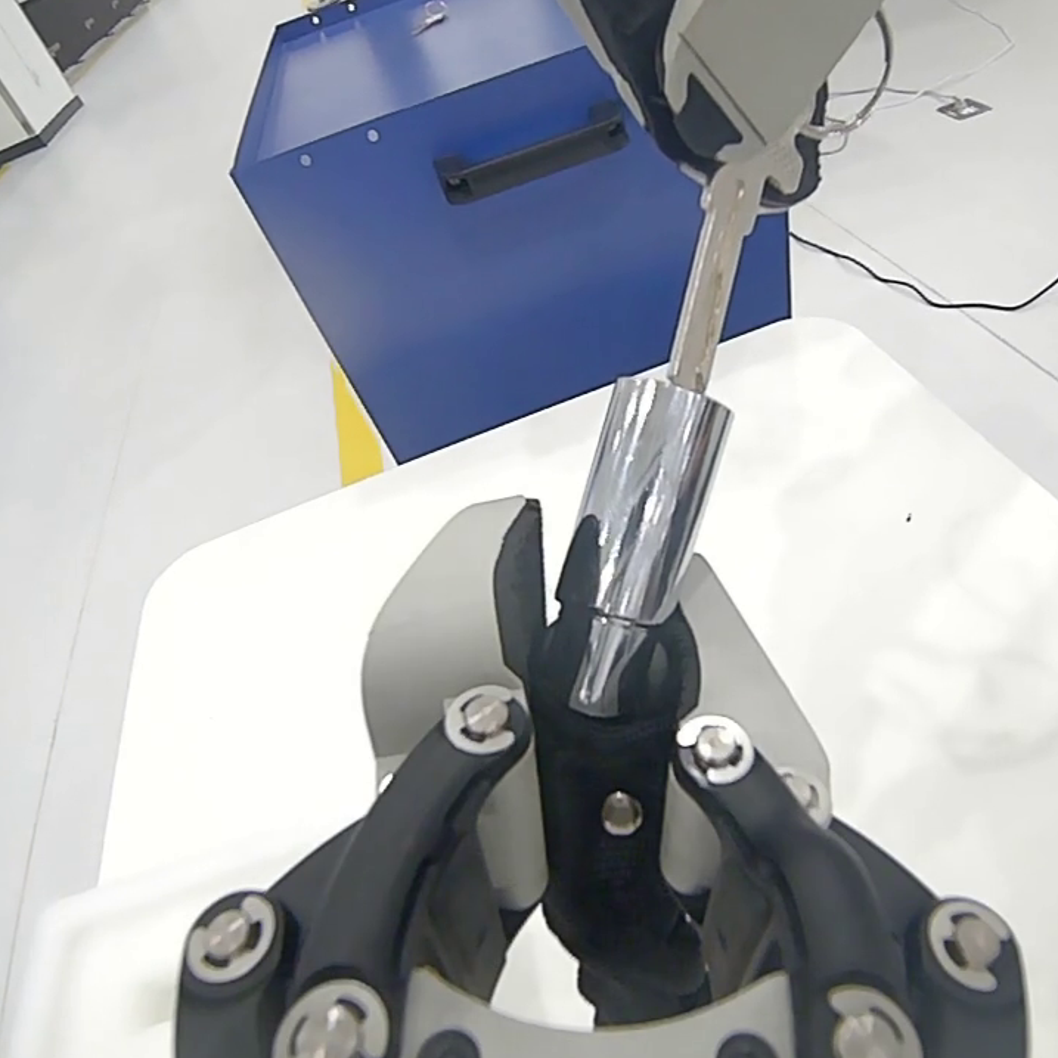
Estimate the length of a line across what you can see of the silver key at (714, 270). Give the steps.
Physical span: about 3.6 cm
Edge pixels: (687, 388), (739, 169)
Span in the image = sqrt((739 - 687)^2 + (388 - 169)^2) = 225 px
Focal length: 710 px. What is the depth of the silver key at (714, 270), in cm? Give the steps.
Distance from the camera = focal length * physical span / span in the image = 710 * 3.6 / 225 = 11.4 cm
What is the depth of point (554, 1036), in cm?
6.2
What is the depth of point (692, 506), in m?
0.114
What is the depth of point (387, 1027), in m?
0.061
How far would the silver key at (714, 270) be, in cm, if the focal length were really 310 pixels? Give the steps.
Distance from the camera = focal length * physical span / span in the image = 310 * 3.6 / 225 = 5.0 cm
